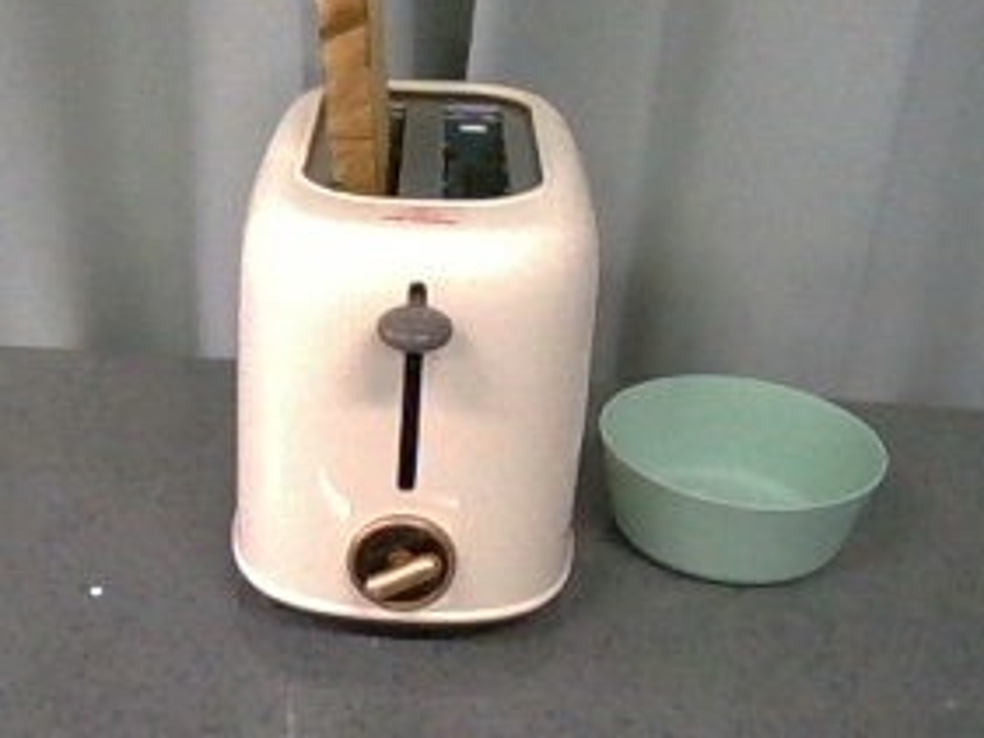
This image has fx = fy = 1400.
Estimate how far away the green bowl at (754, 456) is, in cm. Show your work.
Actual span ≈ 11.3 cm
Edges: (611, 479), (880, 479)
Span in the image = 880 − 611 = 269 px
Depth = focal length × actual span ÷ span in the image = 1400 × 11.3 ÷ 269 = 58.8 cm
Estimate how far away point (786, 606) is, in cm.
57.2
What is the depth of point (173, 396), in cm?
74.1
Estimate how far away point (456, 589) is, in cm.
51.4
